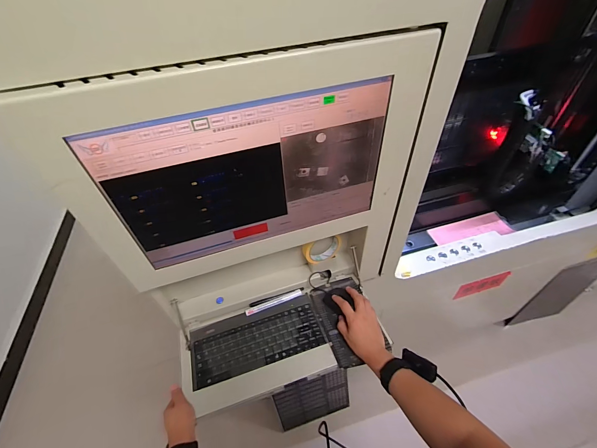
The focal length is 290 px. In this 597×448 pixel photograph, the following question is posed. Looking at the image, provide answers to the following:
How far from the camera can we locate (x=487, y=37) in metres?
1.200

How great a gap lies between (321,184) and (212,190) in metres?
0.175

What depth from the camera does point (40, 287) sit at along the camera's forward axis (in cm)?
155.0

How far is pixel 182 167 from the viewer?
0.394 m

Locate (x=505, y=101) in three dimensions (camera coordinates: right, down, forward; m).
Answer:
(0.669, -0.395, 0.949)

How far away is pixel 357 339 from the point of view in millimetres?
595

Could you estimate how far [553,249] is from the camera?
123.7 cm

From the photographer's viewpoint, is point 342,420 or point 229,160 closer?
point 229,160

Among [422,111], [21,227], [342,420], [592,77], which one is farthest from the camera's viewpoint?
[21,227]

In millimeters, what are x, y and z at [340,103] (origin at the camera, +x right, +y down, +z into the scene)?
(57, -165, 401)

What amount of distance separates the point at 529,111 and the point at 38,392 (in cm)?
220.6

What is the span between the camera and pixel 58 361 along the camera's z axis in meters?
1.463

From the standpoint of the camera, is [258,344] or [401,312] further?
[401,312]

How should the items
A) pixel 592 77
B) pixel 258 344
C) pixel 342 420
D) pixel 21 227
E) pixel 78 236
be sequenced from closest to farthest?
pixel 258 344 → pixel 592 77 → pixel 342 420 → pixel 21 227 → pixel 78 236

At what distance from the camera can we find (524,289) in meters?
1.380

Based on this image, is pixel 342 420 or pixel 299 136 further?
pixel 342 420

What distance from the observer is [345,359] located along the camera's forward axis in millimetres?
609

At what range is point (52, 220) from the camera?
1654mm

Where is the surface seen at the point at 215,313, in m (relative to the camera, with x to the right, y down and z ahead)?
(-0.197, 0.212, 0.698)

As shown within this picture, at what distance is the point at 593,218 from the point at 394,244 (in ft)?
2.597

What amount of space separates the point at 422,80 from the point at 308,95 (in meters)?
0.171

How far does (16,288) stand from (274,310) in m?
1.461

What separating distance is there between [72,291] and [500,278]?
203.9cm
